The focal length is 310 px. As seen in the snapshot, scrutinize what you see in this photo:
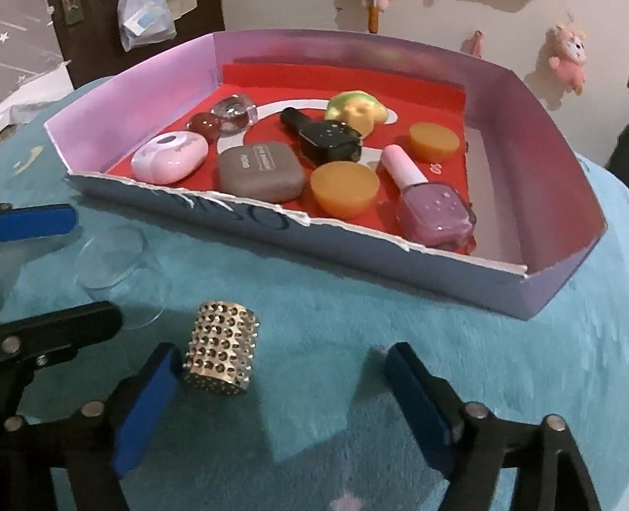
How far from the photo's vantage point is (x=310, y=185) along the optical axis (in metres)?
0.166

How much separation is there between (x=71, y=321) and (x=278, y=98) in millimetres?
263

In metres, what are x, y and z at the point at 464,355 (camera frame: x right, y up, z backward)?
(0.068, -0.043, -0.122)

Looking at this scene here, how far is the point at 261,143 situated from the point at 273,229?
0.081 meters

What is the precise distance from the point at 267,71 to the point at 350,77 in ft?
0.289

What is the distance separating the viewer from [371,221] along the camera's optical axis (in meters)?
0.166

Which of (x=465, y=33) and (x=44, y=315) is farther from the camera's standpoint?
(x=465, y=33)

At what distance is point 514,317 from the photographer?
0.433ft

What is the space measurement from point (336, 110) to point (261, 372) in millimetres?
183

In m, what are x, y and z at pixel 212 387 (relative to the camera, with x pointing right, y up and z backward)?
(-0.038, -0.050, -0.106)

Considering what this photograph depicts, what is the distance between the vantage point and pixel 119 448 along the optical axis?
5.3 centimetres

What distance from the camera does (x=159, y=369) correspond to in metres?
0.087

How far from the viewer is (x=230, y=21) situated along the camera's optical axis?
3.512 feet

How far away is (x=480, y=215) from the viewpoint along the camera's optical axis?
17.9 cm

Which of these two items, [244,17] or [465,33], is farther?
[244,17]

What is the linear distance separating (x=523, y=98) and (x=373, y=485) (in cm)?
26.2

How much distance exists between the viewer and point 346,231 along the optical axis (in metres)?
0.115

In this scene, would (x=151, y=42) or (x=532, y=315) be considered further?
(x=151, y=42)

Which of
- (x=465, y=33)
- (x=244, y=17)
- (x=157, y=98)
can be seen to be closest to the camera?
(x=157, y=98)

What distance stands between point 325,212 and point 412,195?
0.048m

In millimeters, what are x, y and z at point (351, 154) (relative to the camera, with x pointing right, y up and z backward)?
(25, 66, -197)

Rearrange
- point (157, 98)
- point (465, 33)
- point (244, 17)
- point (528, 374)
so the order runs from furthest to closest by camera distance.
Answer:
point (244, 17) → point (465, 33) → point (157, 98) → point (528, 374)

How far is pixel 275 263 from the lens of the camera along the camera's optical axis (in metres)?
0.153
